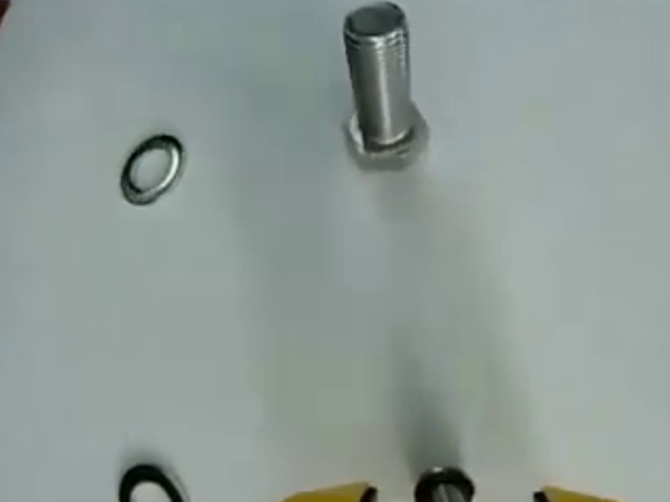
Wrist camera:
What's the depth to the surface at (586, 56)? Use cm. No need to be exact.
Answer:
Roughly 18 cm.
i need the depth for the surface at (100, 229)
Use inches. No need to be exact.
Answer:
About 8 in from the camera.
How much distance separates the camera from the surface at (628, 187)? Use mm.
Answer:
Around 154 mm.
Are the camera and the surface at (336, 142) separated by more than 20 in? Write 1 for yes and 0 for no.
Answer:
0
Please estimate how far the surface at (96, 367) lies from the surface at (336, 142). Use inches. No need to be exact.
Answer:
Just about 5 in.
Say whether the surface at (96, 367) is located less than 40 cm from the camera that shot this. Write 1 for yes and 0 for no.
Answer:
1
